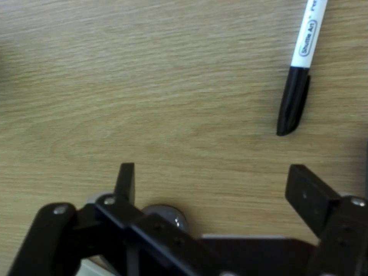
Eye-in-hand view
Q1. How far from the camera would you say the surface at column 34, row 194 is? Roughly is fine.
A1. The surface at column 34, row 194 has a depth from the camera of 0.31 m.

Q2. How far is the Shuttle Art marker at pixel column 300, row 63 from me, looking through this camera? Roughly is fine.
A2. In camera coordinates, the Shuttle Art marker at pixel column 300, row 63 has a depth of 0.21 m.

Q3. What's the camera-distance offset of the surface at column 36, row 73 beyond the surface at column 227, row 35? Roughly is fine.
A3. Compared with the surface at column 227, row 35, the surface at column 36, row 73 is farther from the lens by 0.04 m.

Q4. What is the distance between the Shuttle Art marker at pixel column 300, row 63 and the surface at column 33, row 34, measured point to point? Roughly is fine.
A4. Taking depth into account, the Shuttle Art marker at pixel column 300, row 63 and the surface at column 33, row 34 are 0.23 m apart.

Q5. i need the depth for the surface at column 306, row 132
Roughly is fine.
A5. By my estimate, the surface at column 306, row 132 is 0.23 m from the camera.

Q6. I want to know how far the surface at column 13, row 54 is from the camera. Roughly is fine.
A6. Seen from the camera, the surface at column 13, row 54 lies at a depth of 0.27 m.

